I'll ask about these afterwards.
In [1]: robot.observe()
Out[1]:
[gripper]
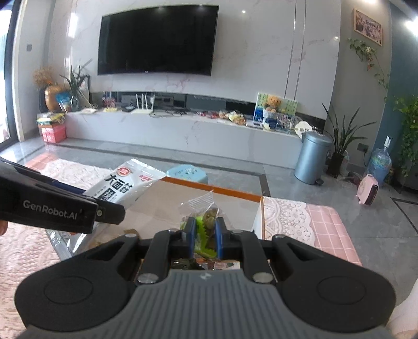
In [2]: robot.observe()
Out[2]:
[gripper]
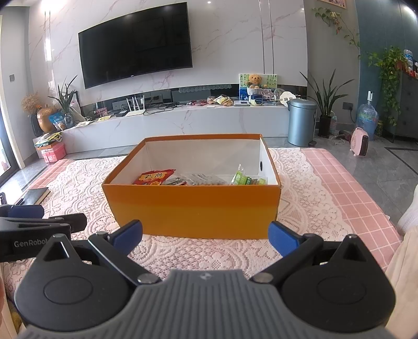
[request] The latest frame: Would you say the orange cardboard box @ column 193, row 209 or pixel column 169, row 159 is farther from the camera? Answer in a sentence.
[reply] Seen from the camera, of the orange cardboard box @ column 193, row 209 and pixel column 169, row 159 the further one is pixel column 169, row 159.
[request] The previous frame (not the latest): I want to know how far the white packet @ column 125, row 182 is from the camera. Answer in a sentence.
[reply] Seen from the camera, the white packet @ column 125, row 182 lies at a depth of 0.6 feet.
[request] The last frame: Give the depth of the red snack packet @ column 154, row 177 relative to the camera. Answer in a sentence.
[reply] The estimated depth of the red snack packet @ column 154, row 177 from the camera is 1.3 feet.
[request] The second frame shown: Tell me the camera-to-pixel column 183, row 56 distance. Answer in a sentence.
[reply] Pixel column 183, row 56 lies at roughly 5.0 feet from the camera.
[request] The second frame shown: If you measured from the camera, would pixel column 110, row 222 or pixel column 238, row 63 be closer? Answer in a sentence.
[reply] Of pixel column 110, row 222 and pixel column 238, row 63, the shallower in depth is pixel column 110, row 222.
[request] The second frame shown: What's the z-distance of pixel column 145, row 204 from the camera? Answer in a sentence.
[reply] From the lens, pixel column 145, row 204 is about 1.0 feet away.
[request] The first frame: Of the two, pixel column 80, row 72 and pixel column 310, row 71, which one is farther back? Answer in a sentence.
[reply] Of pixel column 80, row 72 and pixel column 310, row 71, the more distant from the viewpoint is pixel column 80, row 72.
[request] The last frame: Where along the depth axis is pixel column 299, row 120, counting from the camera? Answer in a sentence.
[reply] From the lens, pixel column 299, row 120 is about 4.9 feet away.
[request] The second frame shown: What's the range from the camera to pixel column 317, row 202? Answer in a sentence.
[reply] Seen from the camera, pixel column 317, row 202 lies at a depth of 1.3 feet.
